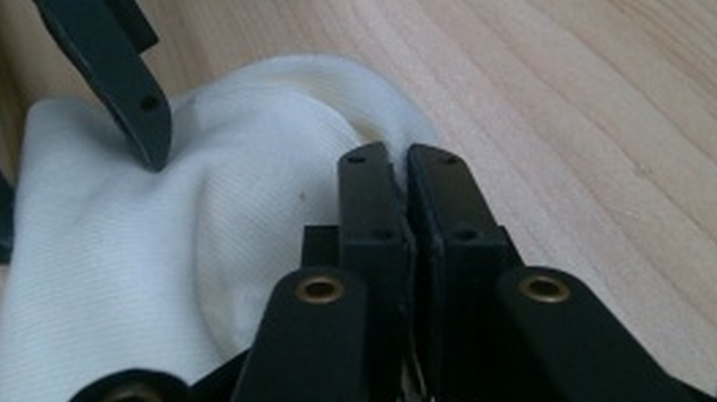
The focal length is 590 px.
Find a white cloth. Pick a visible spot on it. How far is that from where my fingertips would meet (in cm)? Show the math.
Where the fingertips would meet: pixel (396, 186), depth ≈ 11.2 cm
White cloth: pixel (153, 259), depth ≈ 7.7 cm
Forward = object depth - fingertip depth = 7.7 - 11.2 = -3.5 cm
Right of the fingertips ≈ -3.4 cm
Down from the fingertips ≈ 0.7 cm
Distance = √(forward² + right² + down²) = √((-3.5)² + (-3.4)² + 0.7²) = 4.9 cm
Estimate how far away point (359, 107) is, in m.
0.098
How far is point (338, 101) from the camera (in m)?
0.098
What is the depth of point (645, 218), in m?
0.129
